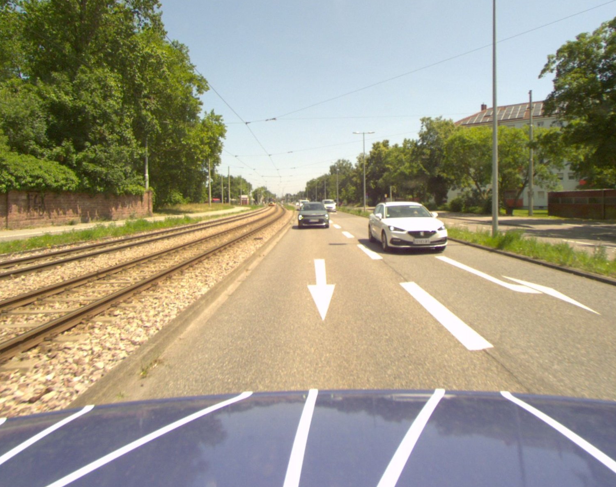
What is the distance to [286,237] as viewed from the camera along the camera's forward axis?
17.3 meters

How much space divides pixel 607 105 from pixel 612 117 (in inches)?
49.6

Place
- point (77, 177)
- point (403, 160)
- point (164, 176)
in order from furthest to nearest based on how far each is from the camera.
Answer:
point (403, 160) → point (164, 176) → point (77, 177)

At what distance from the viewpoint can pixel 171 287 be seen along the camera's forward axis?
721cm

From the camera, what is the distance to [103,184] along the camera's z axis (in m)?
24.6

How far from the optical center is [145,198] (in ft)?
103

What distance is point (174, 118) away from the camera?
41832mm

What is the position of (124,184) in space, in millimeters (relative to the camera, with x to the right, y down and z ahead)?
(-12677, -4143, 25769)

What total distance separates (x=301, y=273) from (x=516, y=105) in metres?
70.5

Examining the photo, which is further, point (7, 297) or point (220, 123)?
point (220, 123)

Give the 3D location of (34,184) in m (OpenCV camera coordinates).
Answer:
(-13.76, -3.01, 18.84)

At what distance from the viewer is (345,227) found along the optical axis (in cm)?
2401

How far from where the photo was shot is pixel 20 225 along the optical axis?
61.6ft

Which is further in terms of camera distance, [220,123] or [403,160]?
[403,160]

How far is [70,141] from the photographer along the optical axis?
23865 millimetres

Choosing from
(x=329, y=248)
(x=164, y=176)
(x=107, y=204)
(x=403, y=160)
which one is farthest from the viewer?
(x=403, y=160)

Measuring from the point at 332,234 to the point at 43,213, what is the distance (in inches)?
617

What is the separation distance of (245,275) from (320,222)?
14139 millimetres

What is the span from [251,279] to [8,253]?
8314mm

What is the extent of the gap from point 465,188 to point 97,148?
150 feet

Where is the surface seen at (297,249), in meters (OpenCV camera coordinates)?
(-0.35, 0.17, 12.80)

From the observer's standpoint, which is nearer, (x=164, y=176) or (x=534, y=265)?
(x=534, y=265)

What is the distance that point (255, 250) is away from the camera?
497 inches
